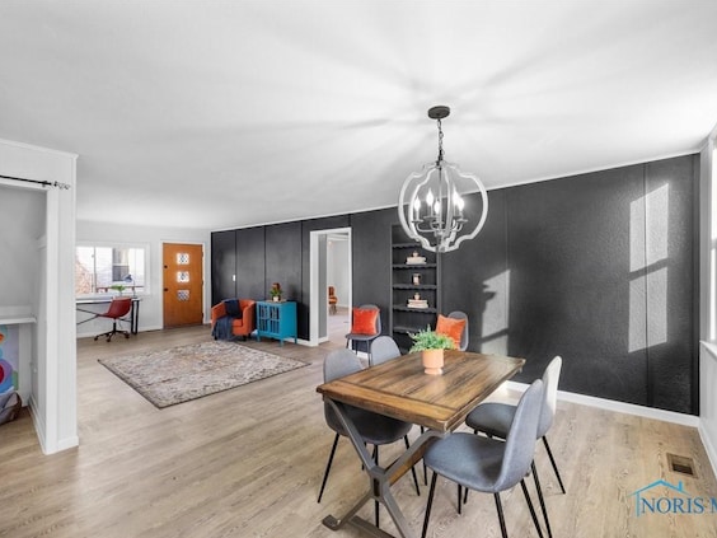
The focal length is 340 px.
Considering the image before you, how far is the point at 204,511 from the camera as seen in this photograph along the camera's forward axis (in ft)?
6.61

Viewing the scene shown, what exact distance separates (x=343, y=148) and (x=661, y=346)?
3.41 metres

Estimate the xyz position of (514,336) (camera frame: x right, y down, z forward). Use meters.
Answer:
(1.81, 0.78, 3.94)

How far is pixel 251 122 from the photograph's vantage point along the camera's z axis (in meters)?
2.33

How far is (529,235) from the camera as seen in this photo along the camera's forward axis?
12.6 ft

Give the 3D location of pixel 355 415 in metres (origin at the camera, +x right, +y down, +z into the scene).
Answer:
(-0.02, 0.96, 2.23)

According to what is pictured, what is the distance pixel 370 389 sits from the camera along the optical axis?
192cm

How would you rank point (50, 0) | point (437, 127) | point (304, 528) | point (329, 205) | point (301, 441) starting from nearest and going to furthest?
point (50, 0) → point (304, 528) → point (437, 127) → point (301, 441) → point (329, 205)

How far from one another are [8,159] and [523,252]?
470cm

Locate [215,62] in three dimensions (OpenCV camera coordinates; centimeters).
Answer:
(-69, -99, 165)

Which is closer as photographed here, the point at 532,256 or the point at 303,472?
the point at 303,472

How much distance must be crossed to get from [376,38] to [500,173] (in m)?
2.53

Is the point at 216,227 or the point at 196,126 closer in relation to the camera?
the point at 196,126

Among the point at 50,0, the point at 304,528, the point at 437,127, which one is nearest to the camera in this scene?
the point at 50,0

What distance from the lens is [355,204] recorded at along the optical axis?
5091 mm

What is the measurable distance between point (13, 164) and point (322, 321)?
480 cm

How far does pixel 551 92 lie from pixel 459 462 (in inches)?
80.5

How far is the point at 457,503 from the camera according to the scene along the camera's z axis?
2.07 metres

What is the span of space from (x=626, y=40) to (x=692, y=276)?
2.58m

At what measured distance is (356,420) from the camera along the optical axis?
7.15ft

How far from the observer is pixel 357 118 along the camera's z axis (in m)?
2.25

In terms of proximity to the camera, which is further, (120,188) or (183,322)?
(183,322)

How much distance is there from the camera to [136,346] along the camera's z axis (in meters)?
6.16
